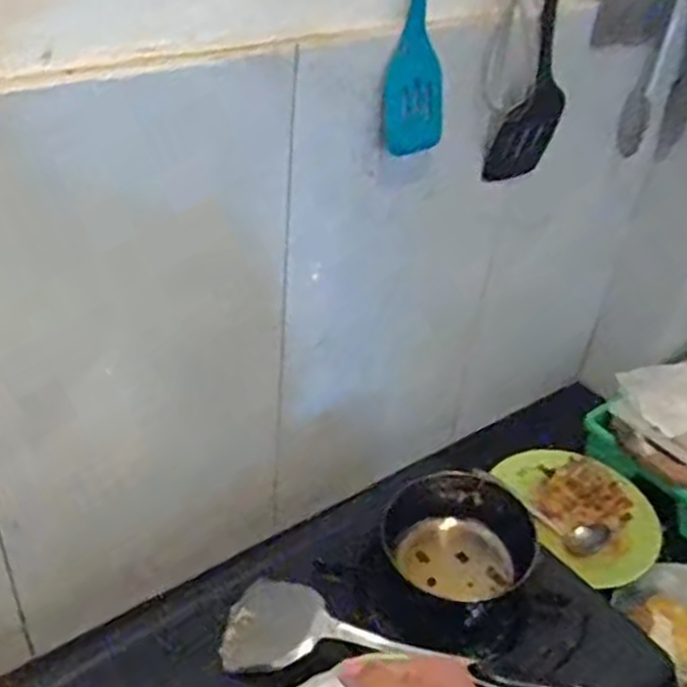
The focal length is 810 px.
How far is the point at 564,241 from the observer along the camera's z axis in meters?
1.10

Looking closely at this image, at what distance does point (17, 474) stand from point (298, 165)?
360 mm

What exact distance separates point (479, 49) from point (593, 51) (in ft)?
0.57

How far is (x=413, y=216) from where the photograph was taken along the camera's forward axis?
2.819 ft

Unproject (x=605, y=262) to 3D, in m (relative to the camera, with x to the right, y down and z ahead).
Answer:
(0.376, -0.115, 1.161)

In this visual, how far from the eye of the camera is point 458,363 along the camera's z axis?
109.7 centimetres

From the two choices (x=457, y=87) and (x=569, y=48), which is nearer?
(x=457, y=87)

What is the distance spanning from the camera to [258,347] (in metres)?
0.82

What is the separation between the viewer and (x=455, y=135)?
0.82m

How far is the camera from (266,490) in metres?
0.91

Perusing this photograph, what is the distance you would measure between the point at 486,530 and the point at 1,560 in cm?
45.9

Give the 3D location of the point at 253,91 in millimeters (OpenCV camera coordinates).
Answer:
(-72, -201, 658)

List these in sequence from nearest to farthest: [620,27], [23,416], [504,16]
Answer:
[23,416] < [504,16] < [620,27]

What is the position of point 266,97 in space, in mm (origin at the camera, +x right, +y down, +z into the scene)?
(-62, -198, 662)

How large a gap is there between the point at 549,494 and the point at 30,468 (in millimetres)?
669

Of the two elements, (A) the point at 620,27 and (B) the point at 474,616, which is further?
(A) the point at 620,27

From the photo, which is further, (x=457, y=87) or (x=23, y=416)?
(x=457, y=87)

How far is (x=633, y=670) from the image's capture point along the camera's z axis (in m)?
0.80

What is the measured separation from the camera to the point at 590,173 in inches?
39.92

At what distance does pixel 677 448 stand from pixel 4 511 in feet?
2.66

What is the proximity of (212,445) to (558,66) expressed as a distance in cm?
56.4

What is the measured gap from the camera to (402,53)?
2.319ft

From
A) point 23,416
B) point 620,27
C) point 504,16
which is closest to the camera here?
point 23,416
